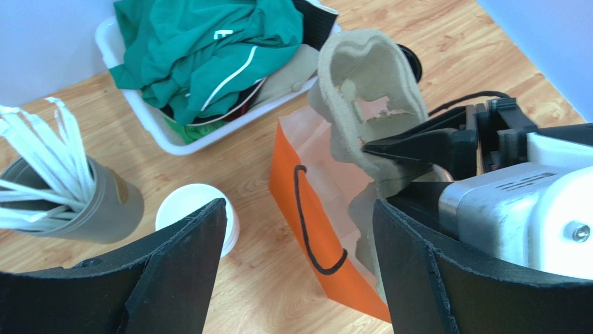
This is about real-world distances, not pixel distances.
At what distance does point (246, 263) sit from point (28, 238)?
33.6 centimetres

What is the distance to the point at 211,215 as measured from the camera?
0.123 meters

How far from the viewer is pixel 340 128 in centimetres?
18.7

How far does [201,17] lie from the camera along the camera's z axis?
1.323 ft

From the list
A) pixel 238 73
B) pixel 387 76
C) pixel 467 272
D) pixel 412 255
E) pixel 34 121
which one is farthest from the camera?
pixel 238 73

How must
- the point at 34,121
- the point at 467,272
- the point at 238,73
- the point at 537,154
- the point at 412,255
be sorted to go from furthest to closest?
the point at 238,73 > the point at 34,121 > the point at 537,154 > the point at 412,255 > the point at 467,272

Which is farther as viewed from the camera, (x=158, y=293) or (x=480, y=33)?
(x=480, y=33)

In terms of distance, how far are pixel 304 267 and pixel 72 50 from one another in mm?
519

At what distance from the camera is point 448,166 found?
147 mm

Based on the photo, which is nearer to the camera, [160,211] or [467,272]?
[467,272]

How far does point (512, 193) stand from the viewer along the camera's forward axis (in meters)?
0.084

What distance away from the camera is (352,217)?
9.62 inches

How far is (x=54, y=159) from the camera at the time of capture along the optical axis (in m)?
0.366

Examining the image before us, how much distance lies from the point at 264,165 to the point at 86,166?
0.266m

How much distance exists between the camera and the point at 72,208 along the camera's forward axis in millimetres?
418

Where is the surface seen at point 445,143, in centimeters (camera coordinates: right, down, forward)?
(7.3, -1.1, 14.8)

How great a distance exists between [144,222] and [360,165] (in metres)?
0.425

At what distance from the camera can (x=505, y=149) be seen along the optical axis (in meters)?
0.132

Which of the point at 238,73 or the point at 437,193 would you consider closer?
the point at 437,193

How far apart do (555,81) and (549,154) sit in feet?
2.656

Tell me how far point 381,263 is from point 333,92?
0.104 metres

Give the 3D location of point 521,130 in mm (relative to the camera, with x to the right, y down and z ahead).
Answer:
(99, -16, 131)

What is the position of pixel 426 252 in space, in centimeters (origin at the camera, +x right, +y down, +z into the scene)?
(3.7, 2.4, 8.6)
